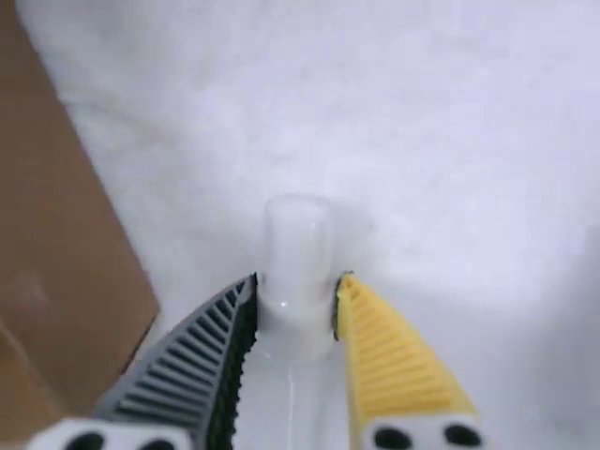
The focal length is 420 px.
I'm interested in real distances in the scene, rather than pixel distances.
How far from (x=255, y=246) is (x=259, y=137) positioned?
0.117 feet

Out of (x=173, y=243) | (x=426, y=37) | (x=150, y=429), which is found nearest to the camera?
(x=150, y=429)

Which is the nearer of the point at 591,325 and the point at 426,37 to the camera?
the point at 426,37

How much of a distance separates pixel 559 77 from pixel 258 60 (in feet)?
0.248

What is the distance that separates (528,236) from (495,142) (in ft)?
0.105

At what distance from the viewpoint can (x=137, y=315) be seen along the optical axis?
133mm

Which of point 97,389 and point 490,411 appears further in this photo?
point 490,411

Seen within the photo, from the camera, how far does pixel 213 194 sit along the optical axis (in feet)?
0.420

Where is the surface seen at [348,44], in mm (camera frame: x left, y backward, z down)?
(-12, -106, -46)

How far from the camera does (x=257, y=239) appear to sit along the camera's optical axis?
0.135m

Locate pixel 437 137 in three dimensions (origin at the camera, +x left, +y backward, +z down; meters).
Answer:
(-0.037, -0.115, -0.024)

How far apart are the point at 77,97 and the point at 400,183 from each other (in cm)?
9.4

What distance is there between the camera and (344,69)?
10.9 cm

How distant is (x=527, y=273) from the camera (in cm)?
13.1

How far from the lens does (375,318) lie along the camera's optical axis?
111mm

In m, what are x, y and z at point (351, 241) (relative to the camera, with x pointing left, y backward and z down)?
(-0.016, -0.132, 0.004)

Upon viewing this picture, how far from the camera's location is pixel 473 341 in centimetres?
14.5

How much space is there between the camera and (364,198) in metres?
0.124

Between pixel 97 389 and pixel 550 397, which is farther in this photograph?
pixel 550 397

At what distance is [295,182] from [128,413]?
72mm

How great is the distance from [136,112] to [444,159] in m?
0.087

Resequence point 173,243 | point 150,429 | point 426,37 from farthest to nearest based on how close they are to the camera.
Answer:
point 173,243 > point 426,37 > point 150,429

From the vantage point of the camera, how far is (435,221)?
4.96 inches
